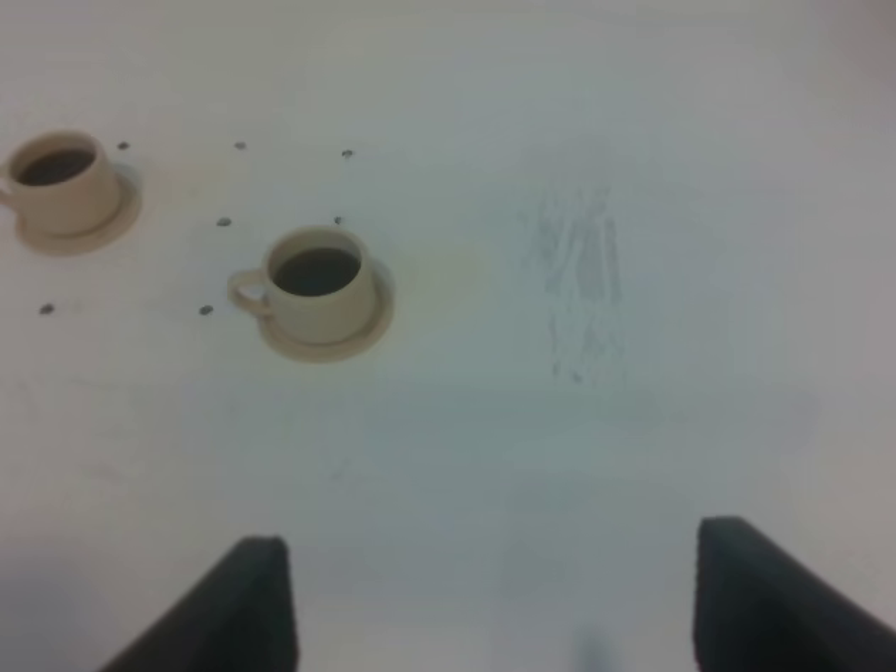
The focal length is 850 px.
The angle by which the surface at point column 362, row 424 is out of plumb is 90 deg.
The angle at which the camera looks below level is 49 deg.
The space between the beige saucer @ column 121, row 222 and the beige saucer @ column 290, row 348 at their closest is 0.123 m.
